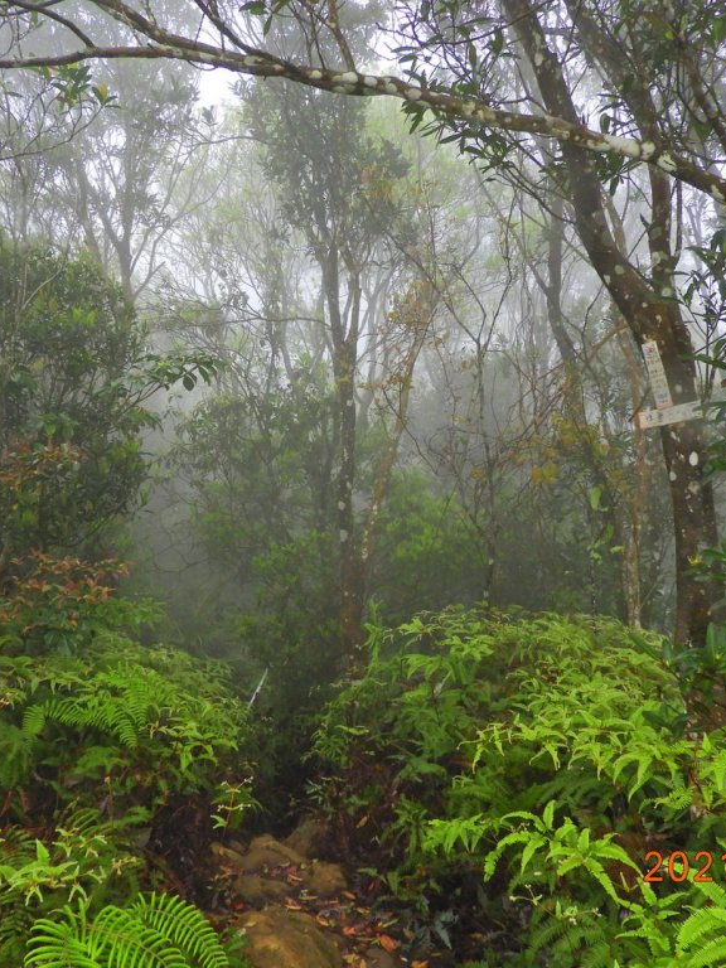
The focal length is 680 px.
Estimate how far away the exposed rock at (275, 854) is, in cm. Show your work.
Opposite edges: (240, 866), (304, 859)
True size ≈ 37.4 cm
Size in pixels = √((304 − 240)² + (866 − 859)²) = 64 px
Depth = focal length × true size ÷ size in pixels = 680 × 37.4 ÷ 64 = 397.4 cm
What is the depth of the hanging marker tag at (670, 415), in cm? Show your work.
Opposite edges: (637, 420), (702, 410)
True size ≈ 32.0 cm
Size in pixels = √((702 − 637)² + (420 − 410)²) = 66 px
Depth = focal length × true size ÷ size in pixels = 680 × 32.0 ÷ 66 = 329.7 cm
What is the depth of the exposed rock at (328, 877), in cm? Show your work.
Opposite edges: (304, 879), (346, 879)
True size ≈ 23.3 cm
Size in pixels = 346 − 304 = 42 px
Depth = focal length × true size ÷ size in pixels = 680 × 23.3 ÷ 42 = 377.2 cm
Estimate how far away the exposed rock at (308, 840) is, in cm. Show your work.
Opposite edges: (283, 841), (325, 841)
True size ≈ 26.2 cm
Size in pixels = 325 − 283 = 42 px
Depth = focal length × true size ÷ size in pixels = 680 × 26.2 ÷ 42 = 424.2 cm
